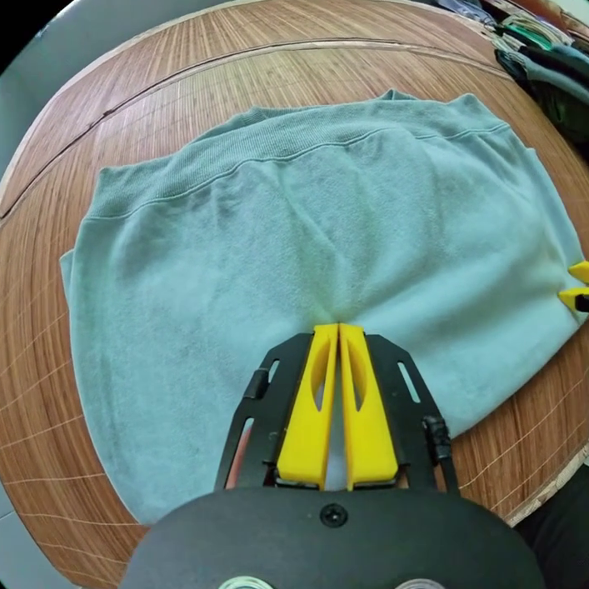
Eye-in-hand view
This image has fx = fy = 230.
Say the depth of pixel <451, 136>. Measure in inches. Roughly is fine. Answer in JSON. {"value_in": 7}
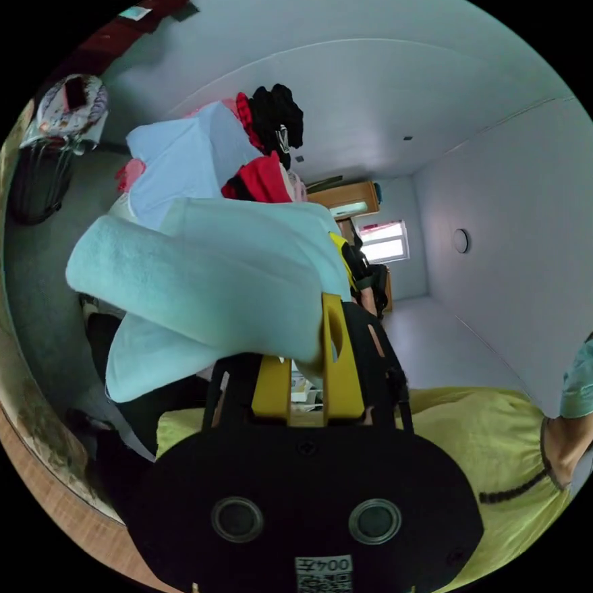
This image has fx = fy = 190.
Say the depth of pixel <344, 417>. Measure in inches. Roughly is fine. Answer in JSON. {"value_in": 2}
